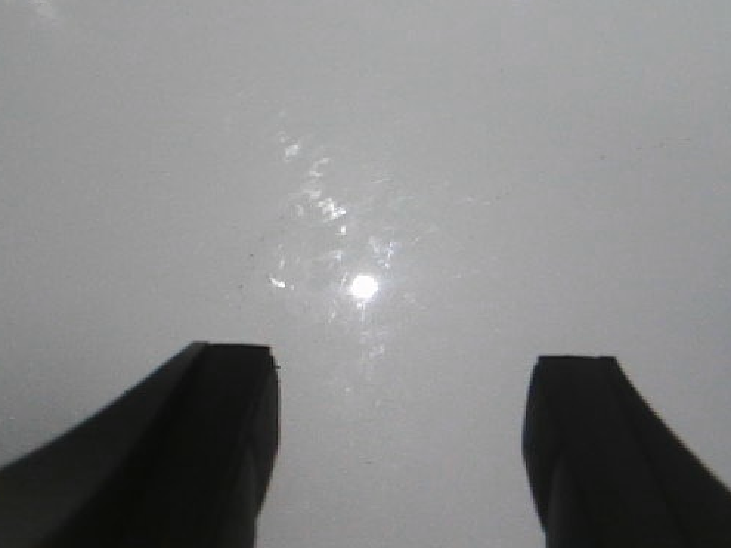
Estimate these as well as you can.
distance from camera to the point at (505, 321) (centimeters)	38
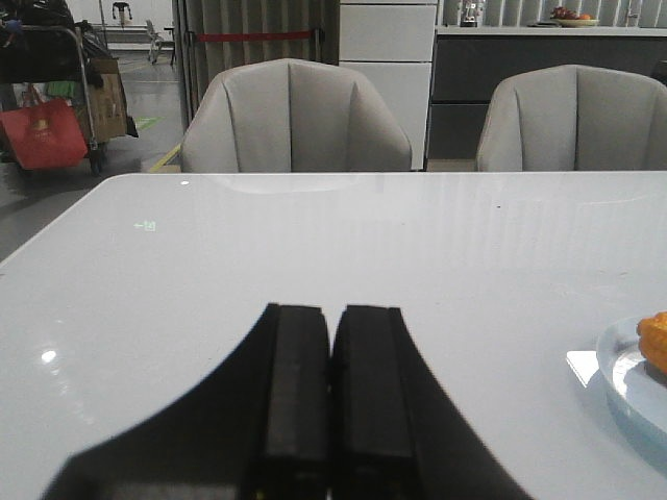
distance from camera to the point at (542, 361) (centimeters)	41
